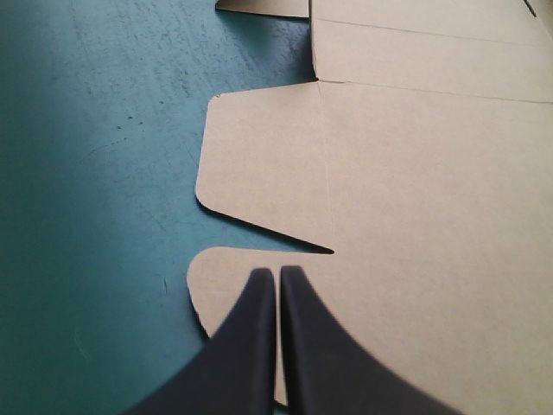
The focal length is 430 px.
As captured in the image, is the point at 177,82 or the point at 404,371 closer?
the point at 404,371

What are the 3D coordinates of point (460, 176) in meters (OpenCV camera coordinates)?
(0.153, -0.008, 0.351)

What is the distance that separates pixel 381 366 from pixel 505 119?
39.7cm

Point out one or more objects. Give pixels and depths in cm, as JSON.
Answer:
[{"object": "box", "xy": [415, 174], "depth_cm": 34.7}]

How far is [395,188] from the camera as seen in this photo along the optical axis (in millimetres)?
335

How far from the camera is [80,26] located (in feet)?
1.345

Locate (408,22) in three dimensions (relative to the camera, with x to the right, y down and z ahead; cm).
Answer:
(15.3, -18.6, 48.8)

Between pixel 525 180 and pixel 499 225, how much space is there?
61 millimetres

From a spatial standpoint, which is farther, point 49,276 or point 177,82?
point 177,82

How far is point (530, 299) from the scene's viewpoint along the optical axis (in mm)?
290

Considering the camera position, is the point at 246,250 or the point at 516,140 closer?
the point at 246,250

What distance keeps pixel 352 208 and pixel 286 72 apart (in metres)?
0.161

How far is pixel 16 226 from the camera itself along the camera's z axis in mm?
276

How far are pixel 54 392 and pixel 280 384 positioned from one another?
11.8 centimetres

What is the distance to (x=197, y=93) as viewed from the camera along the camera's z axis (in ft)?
1.225

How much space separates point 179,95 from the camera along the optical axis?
0.369 meters

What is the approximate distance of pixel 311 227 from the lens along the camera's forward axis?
0.303 m

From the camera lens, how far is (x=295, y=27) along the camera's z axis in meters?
0.455
